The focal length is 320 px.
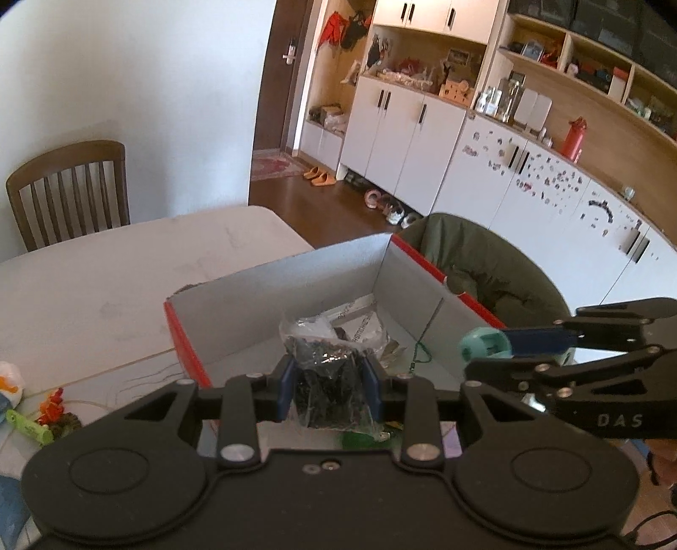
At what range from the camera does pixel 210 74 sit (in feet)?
2.94

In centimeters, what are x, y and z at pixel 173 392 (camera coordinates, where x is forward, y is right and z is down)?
(8.8, -5.1, 3.3)

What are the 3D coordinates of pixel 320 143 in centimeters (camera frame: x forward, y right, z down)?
(269.4, -11.7, -133.9)

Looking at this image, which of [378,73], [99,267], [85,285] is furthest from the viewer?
[378,73]

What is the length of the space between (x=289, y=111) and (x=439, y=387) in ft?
10.12

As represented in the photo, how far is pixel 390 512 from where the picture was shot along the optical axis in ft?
0.14

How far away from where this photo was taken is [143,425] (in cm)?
6.2

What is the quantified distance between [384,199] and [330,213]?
0.47 meters

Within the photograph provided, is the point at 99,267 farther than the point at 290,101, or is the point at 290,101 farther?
the point at 290,101

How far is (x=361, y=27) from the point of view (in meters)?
2.12

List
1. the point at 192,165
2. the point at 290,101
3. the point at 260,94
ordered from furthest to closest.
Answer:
the point at 290,101
the point at 260,94
the point at 192,165

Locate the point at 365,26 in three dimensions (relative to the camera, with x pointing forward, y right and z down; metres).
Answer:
(2.106, 0.295, -2.374)

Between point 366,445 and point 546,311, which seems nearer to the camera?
point 366,445

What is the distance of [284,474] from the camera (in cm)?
5.4

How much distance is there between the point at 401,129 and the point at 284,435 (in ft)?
7.08

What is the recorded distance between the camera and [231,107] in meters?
1.04

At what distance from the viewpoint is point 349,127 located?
233.4cm

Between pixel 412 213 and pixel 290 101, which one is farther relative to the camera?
pixel 290 101

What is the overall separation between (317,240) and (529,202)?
4.230ft

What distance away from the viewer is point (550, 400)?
103 mm

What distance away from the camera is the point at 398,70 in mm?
2015

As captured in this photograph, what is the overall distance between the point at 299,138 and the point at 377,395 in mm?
3176

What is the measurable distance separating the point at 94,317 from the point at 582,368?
0.47 metres
